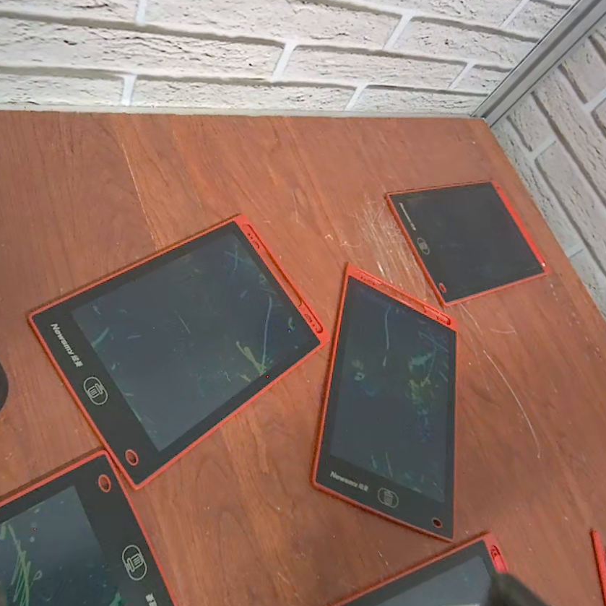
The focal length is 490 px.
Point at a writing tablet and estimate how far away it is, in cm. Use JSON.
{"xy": [171, 340], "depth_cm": 39.5}
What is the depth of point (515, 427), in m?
0.51
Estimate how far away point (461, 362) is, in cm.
51.5
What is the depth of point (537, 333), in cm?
58.7
